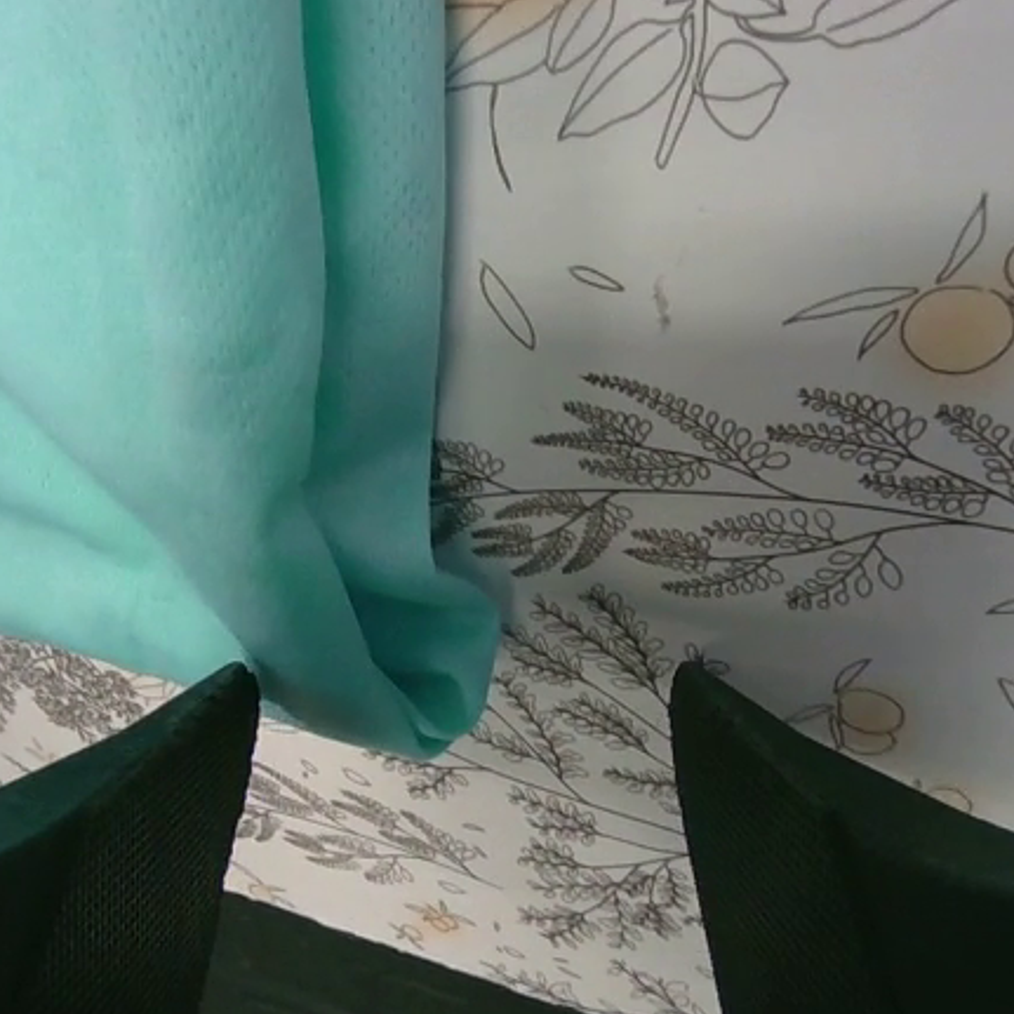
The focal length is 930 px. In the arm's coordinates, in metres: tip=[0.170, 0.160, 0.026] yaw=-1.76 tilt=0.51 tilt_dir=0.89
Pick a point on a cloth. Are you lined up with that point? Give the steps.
Cloth: pixel (78, 262)
Spot straight below the gripper: (469, 672)
Gap right in the picture ~ -0.045 m
Gap up in the picture ~ 0.067 m
Picture right, in the arm's axes = (cos(yaw), sin(yaw)) = (cos(-1.76), sin(-1.76)) = (-0.188, -0.982)
Picture up, in the arm's axes = (-sin(yaw), cos(yaw)) = (0.982, -0.188)
Move = gap right * picture right + gap up * picture up = -0.045 * (-0.188, -0.982) + 0.067 * (0.982, -0.188) = (0.074, 0.032) m
New position = tip + move = (0.170, 0.160) + (0.074, 0.032) = (0.244, 0.192) m
Length of the move = sqrt(0.074**2 + 0.032**2) = 0.081 m
Lined up (within 0.02 m)? 0.081 >= 0.02, so no
